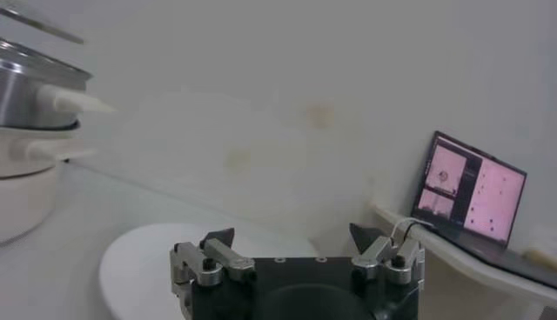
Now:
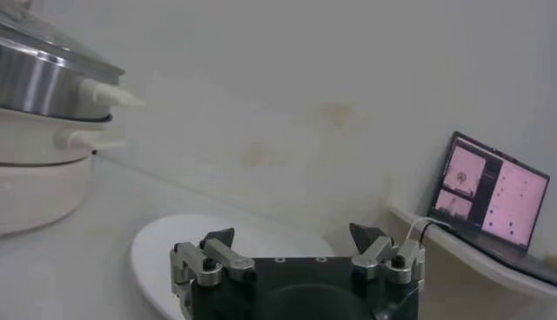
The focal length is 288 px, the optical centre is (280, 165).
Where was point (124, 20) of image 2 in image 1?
[97, 23]
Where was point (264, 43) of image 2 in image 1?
[242, 45]
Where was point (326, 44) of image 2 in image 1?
[306, 46]
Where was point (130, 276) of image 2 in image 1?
[99, 293]
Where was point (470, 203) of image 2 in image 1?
[452, 202]
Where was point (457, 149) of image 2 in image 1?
[438, 148]
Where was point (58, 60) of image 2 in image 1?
[14, 66]
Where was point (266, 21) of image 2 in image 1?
[244, 23]
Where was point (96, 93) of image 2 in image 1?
[56, 100]
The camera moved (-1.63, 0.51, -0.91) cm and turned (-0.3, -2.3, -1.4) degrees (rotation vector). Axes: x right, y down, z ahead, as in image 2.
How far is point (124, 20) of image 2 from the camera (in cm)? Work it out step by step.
Same point in image 1: (97, 23)
Lens distortion: small
Corrected for the turn = (97, 23) rotated by (0.3, 2.3, 1.4) degrees = (116, 20)
Shift in x = 116 - 124 = -8 px, too small to triangulate
Depth ≈ 65.6 cm
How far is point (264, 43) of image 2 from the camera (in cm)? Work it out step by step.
Same point in image 1: (242, 45)
Lens distortion: small
Corrected for the turn = (242, 45) rotated by (0.3, 2.3, 1.4) degrees = (257, 43)
Shift in x = 257 - 264 = -7 px, too small to triangulate
Depth ≈ 68.9 cm
